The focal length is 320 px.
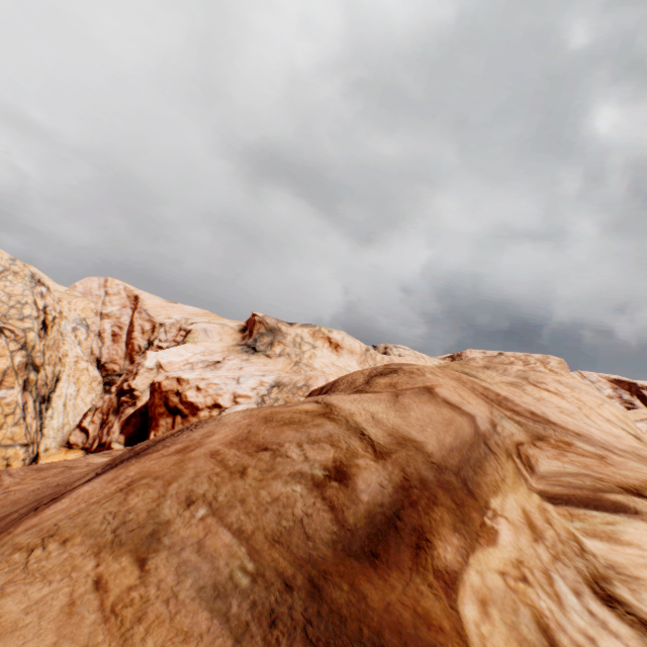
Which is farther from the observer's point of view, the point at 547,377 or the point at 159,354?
the point at 159,354

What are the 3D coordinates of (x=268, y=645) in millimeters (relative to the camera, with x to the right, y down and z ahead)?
(-301, 1760, 1769)

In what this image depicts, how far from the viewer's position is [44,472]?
746cm

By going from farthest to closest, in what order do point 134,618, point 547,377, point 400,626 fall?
point 547,377 > point 400,626 > point 134,618

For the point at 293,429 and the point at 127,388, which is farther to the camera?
the point at 127,388

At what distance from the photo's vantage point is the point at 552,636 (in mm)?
2365

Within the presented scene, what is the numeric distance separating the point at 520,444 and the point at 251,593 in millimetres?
4444

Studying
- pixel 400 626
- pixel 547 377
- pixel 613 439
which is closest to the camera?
pixel 400 626

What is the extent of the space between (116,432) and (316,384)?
54.9 ft

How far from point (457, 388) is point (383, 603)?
182 inches

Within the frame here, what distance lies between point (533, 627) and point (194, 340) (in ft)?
122

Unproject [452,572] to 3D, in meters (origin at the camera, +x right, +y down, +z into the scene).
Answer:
(1.05, 2.03, 2.63)

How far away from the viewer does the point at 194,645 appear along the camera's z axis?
5.54 ft

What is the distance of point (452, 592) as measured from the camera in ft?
8.16

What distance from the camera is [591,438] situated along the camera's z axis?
5875mm

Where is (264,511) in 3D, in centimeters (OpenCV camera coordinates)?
(-53, 167, 287)

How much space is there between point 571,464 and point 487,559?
299 cm

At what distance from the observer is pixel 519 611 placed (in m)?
2.46

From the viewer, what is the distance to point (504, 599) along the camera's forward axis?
2.51m

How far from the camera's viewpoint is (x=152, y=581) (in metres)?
2.01

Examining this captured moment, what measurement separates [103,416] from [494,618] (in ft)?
112

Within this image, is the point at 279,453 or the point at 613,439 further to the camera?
the point at 613,439

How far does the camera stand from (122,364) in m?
37.6
